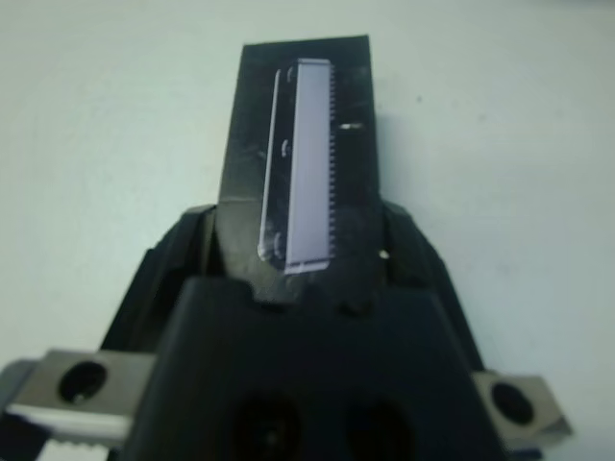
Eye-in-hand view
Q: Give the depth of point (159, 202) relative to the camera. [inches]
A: 6.2 in
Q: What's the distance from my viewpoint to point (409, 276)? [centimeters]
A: 7.5 cm
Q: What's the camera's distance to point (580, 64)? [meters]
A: 0.148 m
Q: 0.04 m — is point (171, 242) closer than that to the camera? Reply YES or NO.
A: NO
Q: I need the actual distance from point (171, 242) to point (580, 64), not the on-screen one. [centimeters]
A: 22.6 cm
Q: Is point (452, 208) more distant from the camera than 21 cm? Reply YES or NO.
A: NO
